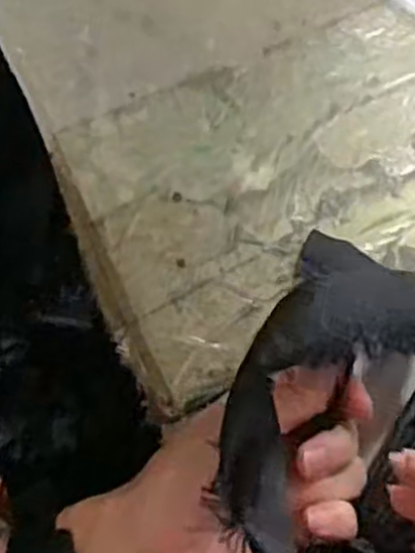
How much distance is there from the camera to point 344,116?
1.413ft

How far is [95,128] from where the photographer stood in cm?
39.9

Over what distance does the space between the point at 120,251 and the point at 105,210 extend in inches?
1.00

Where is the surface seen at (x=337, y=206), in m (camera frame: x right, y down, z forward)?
(0.077, -0.043, 0.421)

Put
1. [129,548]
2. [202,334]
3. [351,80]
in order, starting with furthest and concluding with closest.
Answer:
[351,80] > [202,334] > [129,548]

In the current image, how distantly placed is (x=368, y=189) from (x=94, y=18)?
198 millimetres

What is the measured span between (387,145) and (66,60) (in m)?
0.203

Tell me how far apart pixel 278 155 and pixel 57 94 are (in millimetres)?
137

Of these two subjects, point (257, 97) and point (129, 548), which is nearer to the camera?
point (129, 548)

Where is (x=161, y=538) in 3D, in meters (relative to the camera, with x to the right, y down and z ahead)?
(-0.020, 0.105, 0.312)

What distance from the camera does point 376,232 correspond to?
42.3 centimetres

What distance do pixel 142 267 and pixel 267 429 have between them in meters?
0.133

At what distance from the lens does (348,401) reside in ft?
1.071

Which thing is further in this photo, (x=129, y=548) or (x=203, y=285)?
(x=203, y=285)

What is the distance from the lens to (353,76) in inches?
17.16

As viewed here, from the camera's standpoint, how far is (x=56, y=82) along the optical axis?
397 mm

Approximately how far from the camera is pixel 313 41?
1.429ft

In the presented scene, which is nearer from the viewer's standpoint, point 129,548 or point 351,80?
point 129,548

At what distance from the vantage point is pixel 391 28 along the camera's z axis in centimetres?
44.8

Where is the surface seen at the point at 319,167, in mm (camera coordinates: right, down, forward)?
(67, -66, 423)

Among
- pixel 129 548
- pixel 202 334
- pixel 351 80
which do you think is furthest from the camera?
pixel 351 80

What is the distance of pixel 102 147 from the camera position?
0.399 meters

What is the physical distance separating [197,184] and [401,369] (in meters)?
0.147
